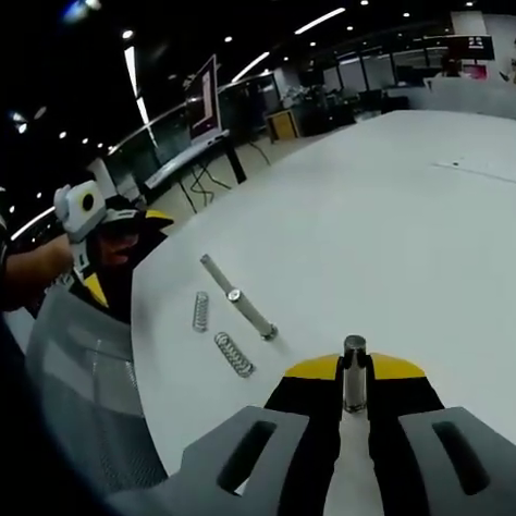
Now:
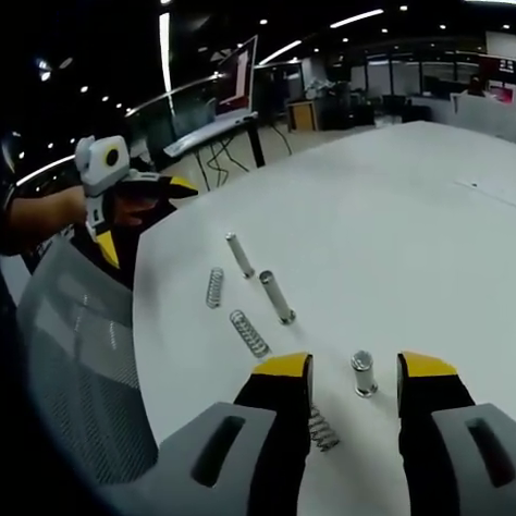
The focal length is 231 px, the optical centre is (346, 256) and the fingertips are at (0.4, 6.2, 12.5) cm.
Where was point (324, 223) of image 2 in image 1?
[303, 229]
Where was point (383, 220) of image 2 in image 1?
[363, 215]
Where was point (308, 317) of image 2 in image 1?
[290, 329]
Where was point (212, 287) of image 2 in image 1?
[198, 312]
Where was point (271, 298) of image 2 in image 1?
[248, 317]
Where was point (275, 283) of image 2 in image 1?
[246, 300]
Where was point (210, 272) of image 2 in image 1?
[195, 297]
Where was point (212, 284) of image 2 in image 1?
[198, 309]
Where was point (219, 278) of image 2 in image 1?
[204, 302]
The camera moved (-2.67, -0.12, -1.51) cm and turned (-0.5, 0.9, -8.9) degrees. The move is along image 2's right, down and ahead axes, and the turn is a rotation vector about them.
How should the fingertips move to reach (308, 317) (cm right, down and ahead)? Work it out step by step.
Same point in image 1: (290, 329)
Lens distortion: too large to triangulate
Estimated depth ≈ 20.7 cm
Right of the camera ≈ -3.5 cm
Down from the camera ≈ 5.6 cm
From the fingertips = (right, down, depth) - fingertips = (-3.5, 5.6, 20.7) - (0.4, 6.2, 12.5) = (-3.9, -0.6, 8.2) cm
Between the fingers? no
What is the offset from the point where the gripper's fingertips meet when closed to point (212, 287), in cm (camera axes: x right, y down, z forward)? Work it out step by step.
Same point in image 1: (198, 312)
Lens distortion: too large to triangulate
Estimated depth ≈ 23.5 cm
Right of the camera ≈ -15.5 cm
Down from the camera ≈ 3.6 cm
From the fingertips = (right, down, depth) - fingertips = (-15.5, 3.6, 23.5) - (0.4, 6.2, 12.5) = (-15.9, -2.6, 11.0) cm
Between the fingers? no
